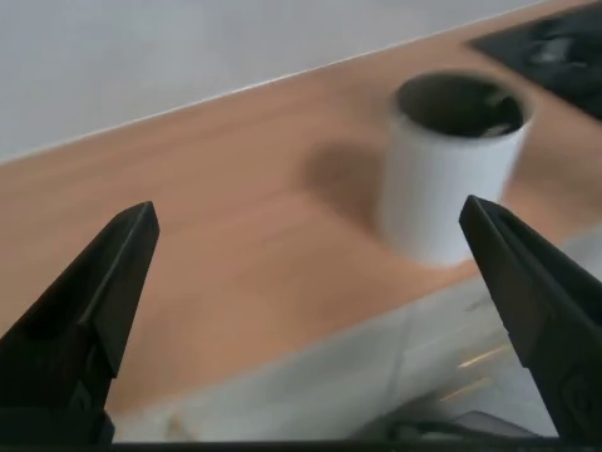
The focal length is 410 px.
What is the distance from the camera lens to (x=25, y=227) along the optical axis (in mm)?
648

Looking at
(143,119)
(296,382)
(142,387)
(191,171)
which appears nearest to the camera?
(142,387)

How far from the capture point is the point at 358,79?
88.8 centimetres

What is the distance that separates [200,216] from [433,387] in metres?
0.72

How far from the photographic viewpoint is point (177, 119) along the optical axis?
0.83m

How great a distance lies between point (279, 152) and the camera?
0.74 meters

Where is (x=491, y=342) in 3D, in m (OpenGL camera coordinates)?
(0.429, -0.263, -0.941)

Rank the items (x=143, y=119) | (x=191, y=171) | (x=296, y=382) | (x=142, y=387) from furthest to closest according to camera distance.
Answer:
1. (x=143, y=119)
2. (x=191, y=171)
3. (x=296, y=382)
4. (x=142, y=387)

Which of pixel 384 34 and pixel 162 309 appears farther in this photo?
pixel 384 34

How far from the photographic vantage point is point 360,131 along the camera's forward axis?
0.76 m

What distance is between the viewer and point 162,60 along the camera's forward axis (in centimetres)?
77.8

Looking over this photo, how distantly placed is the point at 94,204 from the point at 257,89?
42.0cm

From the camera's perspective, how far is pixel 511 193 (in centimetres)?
63.4

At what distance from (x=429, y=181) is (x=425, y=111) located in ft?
0.32

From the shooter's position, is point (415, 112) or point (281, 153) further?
point (281, 153)

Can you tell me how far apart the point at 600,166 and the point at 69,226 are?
858 mm

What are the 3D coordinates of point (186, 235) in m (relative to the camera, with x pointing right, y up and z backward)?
(-0.175, -0.014, -0.614)

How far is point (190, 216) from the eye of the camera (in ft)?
2.10

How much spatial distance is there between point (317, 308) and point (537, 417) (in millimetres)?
1028

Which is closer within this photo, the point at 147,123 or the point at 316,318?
the point at 316,318

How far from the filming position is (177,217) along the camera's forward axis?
2.106ft

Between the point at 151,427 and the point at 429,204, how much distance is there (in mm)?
415

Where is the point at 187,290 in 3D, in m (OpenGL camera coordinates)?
(-0.155, -0.088, -0.548)
